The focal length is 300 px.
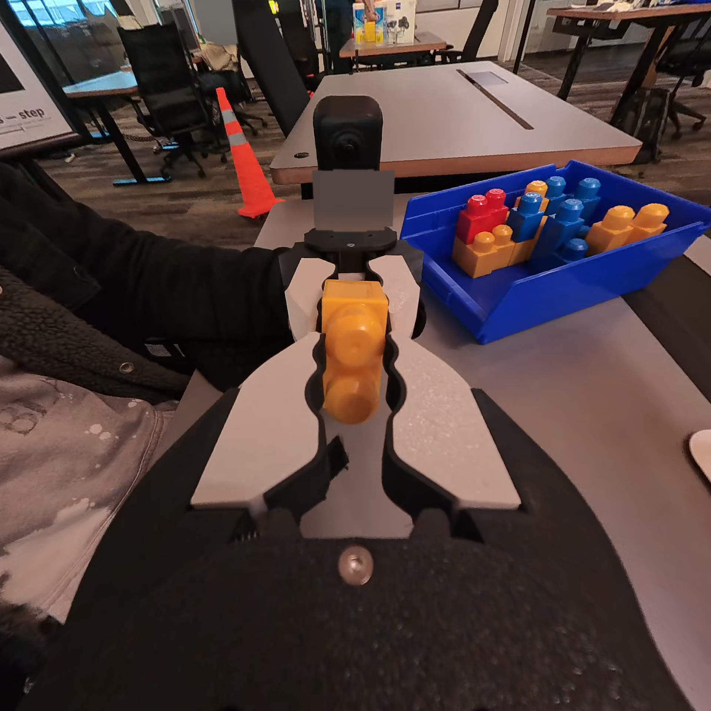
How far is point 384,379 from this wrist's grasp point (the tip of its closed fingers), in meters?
0.20

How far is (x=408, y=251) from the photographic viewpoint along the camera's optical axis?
0.22m

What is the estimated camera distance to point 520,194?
1.515 feet

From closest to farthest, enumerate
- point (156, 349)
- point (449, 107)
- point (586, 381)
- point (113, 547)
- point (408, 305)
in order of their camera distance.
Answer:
point (113, 547), point (408, 305), point (586, 381), point (156, 349), point (449, 107)

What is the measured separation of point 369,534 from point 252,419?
21.0 centimetres

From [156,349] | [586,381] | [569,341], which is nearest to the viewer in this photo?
[586,381]

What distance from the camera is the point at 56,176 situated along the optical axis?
3263mm

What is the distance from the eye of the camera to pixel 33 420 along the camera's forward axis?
26.0 centimetres

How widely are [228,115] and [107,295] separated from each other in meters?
2.11

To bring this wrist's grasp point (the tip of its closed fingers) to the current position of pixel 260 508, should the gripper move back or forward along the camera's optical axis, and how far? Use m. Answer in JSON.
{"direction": "back", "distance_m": 0.081}

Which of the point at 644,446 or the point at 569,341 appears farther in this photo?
the point at 569,341

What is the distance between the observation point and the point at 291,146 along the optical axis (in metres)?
0.72

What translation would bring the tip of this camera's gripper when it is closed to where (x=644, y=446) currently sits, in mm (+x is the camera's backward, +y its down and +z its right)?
(-130, 92, 265)

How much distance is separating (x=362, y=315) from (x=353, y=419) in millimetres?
52

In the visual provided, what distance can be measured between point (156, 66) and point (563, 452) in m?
3.65

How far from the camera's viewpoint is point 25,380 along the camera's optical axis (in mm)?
263

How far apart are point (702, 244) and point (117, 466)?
2.747 ft

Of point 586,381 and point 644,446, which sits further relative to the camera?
point 586,381

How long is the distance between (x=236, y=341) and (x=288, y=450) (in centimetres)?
32.6

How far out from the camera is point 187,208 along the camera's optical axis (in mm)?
2436

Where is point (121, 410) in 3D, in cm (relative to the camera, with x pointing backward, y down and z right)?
(-32.1, 5.9, -25.1)

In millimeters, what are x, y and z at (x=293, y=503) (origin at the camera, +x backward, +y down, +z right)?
(-70, 35, -14)

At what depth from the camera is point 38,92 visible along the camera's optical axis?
534 millimetres

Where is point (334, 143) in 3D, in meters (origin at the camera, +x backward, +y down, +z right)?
(-0.196, -0.140, -0.014)

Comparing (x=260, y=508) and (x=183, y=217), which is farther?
(x=183, y=217)

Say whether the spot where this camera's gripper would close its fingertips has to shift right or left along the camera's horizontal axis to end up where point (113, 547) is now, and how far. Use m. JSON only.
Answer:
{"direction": "left", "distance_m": 0.045}

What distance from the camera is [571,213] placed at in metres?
0.38
